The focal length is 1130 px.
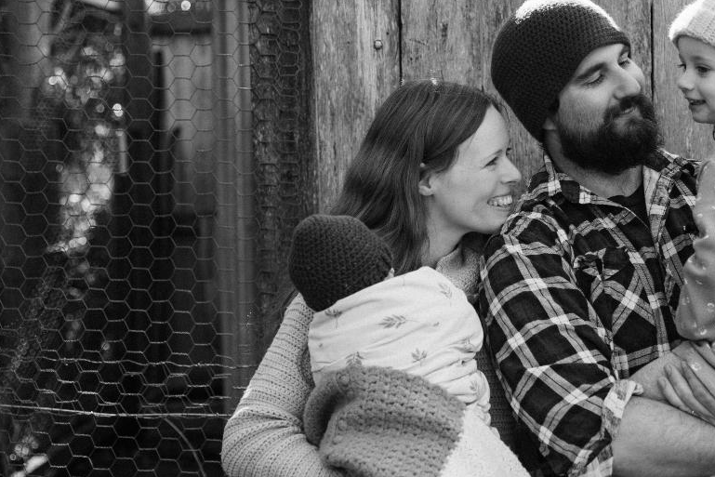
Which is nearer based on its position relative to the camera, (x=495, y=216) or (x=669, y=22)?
(x=495, y=216)

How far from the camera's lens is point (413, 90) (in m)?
2.06

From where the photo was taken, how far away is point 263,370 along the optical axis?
193 centimetres

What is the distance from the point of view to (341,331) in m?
1.76

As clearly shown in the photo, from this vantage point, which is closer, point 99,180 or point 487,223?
point 487,223

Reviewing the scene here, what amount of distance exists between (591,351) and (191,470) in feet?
9.29

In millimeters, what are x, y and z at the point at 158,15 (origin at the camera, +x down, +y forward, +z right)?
(-815, 4271, -725)

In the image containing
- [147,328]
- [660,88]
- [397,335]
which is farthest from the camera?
[147,328]

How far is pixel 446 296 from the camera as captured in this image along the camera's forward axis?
1781 millimetres

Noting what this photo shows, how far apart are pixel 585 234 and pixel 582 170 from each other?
140 mm

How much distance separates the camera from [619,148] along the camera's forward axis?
1.95 meters

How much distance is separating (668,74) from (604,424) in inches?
36.8

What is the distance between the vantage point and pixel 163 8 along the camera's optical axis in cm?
425

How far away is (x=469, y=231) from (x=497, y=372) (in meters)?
0.30

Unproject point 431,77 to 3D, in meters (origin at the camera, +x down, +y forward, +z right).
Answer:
(-0.35, 2.47, 0.16)

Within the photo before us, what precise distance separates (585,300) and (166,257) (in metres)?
2.66

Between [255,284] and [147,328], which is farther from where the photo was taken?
[147,328]

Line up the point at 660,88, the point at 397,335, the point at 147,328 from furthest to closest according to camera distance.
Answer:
the point at 147,328 → the point at 660,88 → the point at 397,335

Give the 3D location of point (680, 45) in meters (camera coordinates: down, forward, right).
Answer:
(-0.34, 1.98, 0.57)

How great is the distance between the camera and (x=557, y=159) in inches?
81.8

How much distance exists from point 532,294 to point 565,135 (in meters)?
0.35

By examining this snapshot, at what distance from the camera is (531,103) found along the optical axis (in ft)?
6.72

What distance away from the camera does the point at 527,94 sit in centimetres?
205
